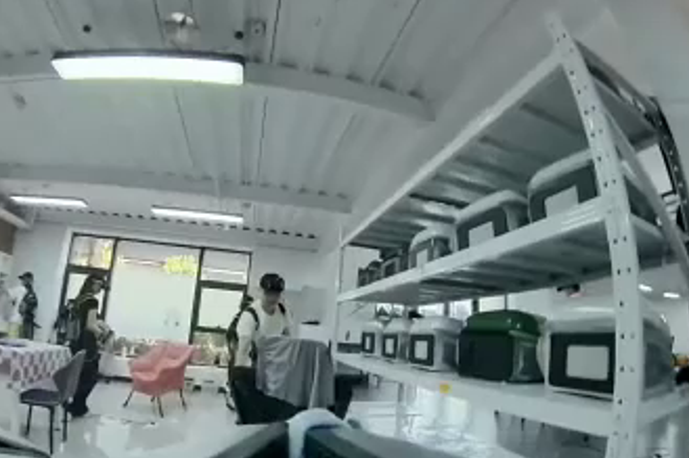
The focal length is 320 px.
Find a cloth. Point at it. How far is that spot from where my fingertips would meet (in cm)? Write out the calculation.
Where the fingertips would meet: at (281, 423), depth ~ 10.7 cm
Cloth: at (294, 371), depth ~ 113.2 cm
Forward = object depth - fingertip depth = 113.2 - 10.7 = 102.5 cm
Right of the fingertips ~ -1.9 cm
Down from the fingertips ~ 30.1 cm
Distance = sqrt(forward**2 + right**2 + down**2) = sqrt(102.5**2 + (-1.9)**2 + 30.1**2) = 106.8 cm
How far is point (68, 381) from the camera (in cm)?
197.0
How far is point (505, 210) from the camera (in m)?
0.92
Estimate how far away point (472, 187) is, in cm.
128.2
